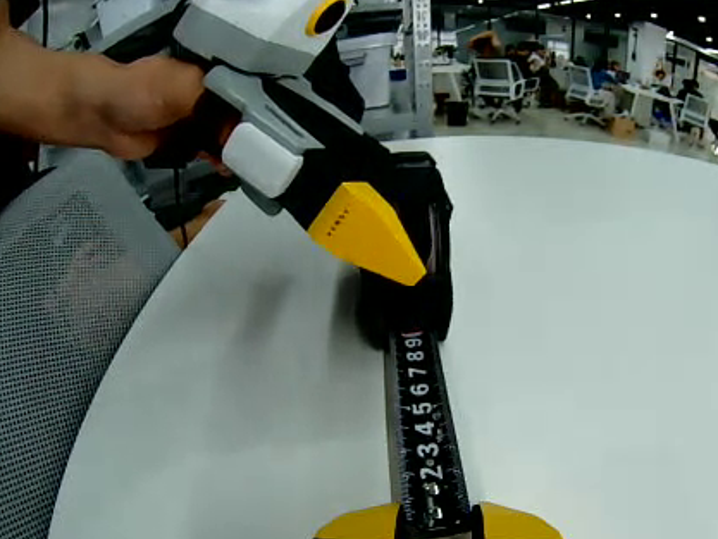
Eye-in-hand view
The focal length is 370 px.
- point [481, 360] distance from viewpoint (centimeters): 17
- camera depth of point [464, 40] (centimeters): 446
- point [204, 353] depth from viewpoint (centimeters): 22
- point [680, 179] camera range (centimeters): 36
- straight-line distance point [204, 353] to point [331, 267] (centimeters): 11
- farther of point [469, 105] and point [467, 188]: point [469, 105]
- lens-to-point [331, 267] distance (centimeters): 27
